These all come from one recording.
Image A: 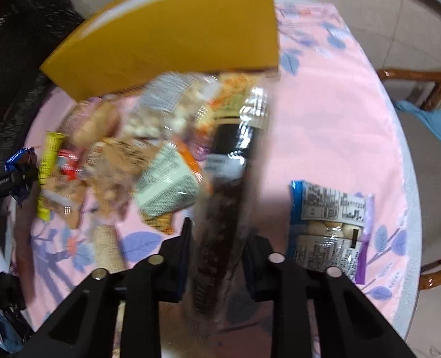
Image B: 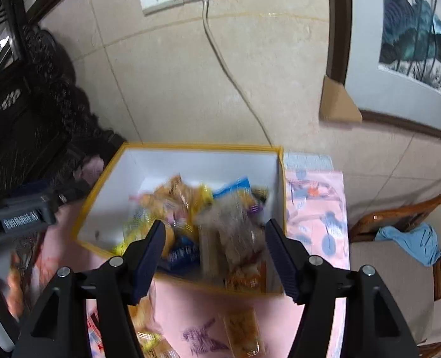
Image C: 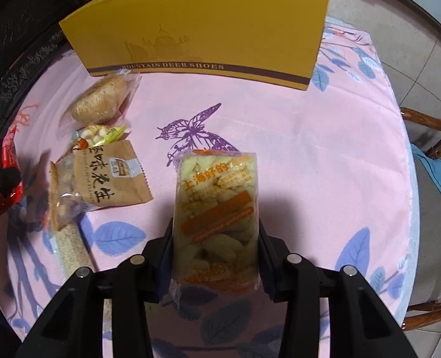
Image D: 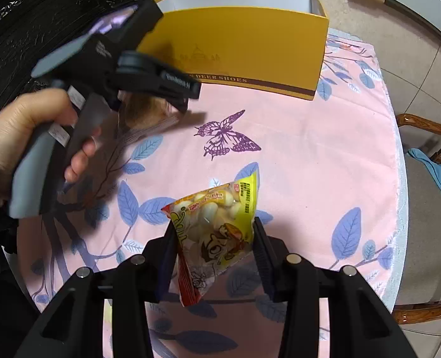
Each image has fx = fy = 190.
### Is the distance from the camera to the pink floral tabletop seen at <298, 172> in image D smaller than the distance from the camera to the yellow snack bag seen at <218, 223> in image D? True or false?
False.

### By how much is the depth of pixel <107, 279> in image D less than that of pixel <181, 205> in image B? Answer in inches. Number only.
11.4

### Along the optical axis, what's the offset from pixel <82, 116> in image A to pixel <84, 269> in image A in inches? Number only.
-2.0

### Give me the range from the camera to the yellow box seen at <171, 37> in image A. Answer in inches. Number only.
5.7

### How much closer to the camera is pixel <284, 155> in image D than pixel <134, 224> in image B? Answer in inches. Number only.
6.2

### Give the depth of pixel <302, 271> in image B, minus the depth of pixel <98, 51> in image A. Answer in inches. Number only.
-3.2

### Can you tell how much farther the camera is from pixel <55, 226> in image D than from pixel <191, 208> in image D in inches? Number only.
3.4

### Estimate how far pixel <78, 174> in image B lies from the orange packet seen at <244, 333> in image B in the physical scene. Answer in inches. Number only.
23.9

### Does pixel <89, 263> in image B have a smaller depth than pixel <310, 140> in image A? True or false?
False.

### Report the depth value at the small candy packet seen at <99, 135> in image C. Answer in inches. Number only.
6.0

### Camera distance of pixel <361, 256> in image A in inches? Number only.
4.2

